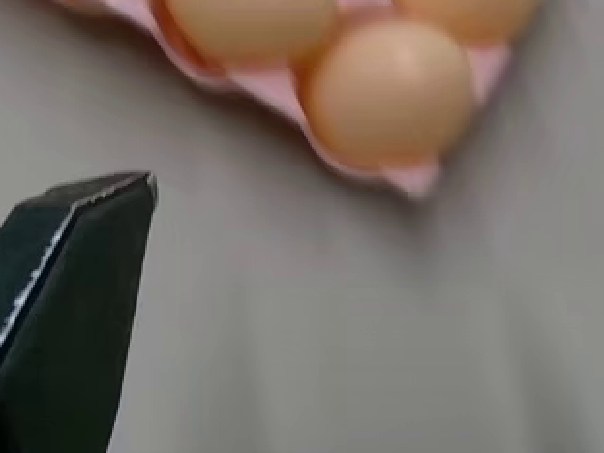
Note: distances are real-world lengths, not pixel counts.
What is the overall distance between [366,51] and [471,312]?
7.1 centimetres

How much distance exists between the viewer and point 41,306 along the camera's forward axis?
0.214 feet

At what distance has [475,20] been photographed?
0.210m

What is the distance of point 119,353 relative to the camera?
89 mm

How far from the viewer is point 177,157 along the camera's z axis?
204mm

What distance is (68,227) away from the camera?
2.86 inches

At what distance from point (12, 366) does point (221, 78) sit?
0.475 ft

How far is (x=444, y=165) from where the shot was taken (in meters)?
0.216

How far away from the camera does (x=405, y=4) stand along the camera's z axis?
21.5 cm

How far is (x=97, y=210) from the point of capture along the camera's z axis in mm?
79

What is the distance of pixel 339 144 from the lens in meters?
0.193

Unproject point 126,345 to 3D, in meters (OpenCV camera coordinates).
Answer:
(-0.021, 0.014, 0.093)

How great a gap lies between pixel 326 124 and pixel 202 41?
3.8 centimetres

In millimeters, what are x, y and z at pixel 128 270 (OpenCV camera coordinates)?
(-20, 5, 92)

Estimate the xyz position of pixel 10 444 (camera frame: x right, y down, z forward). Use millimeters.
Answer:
(-23, 17, 62)
